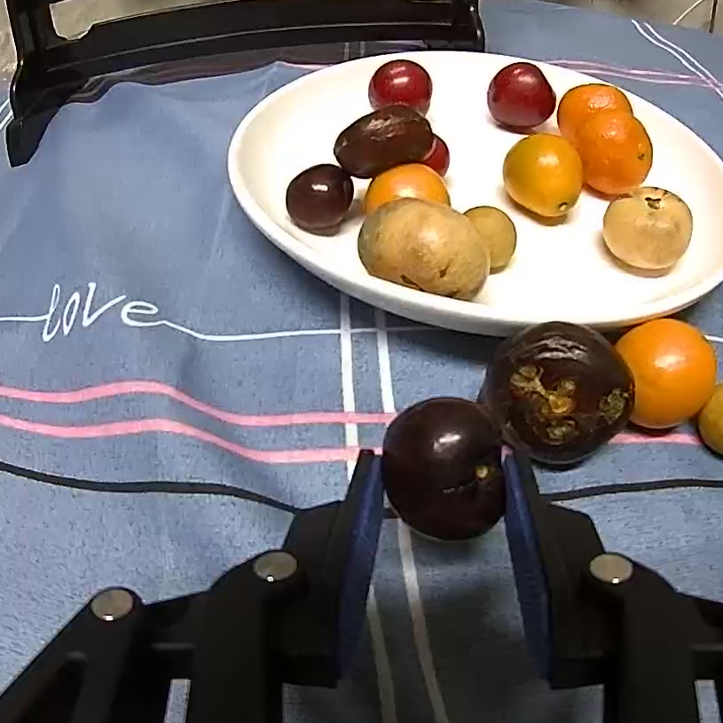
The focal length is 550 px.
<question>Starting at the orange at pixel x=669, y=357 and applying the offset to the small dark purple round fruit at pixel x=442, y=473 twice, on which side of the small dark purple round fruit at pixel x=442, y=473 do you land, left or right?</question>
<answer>left</answer>
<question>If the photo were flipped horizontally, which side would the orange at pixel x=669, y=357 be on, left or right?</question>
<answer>left</answer>
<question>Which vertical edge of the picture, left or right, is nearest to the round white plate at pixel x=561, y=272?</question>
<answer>right</answer>
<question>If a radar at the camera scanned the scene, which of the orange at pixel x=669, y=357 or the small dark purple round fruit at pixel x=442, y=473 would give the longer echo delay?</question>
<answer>the orange</answer>
